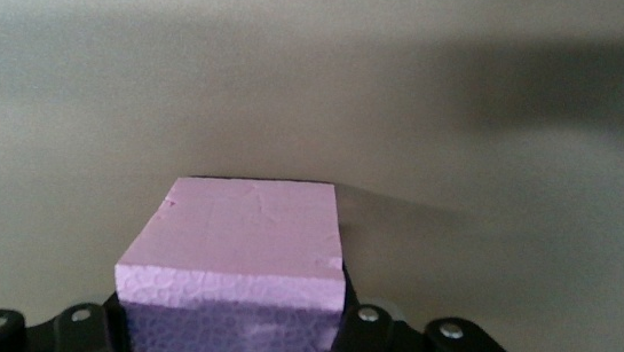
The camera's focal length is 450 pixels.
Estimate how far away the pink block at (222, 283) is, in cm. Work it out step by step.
True span ≈ 5.9 cm
Opposite edges: (117, 283), (344, 283)
Apparent span = 344 − 117 = 227 px
Distance = focal length × true span / apparent span = 450 × 5.9 / 227 = 11.7 cm
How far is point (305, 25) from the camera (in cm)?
15.4
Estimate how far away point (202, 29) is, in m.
0.16
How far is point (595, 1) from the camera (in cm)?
14.4
